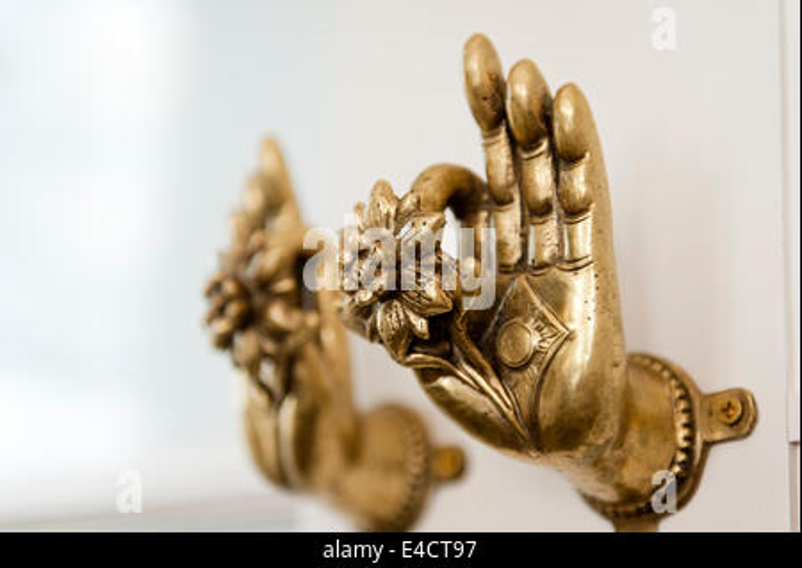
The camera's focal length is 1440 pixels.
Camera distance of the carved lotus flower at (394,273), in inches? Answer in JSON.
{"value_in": 15.9}

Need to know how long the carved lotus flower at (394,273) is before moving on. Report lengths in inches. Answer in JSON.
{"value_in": 2.0}

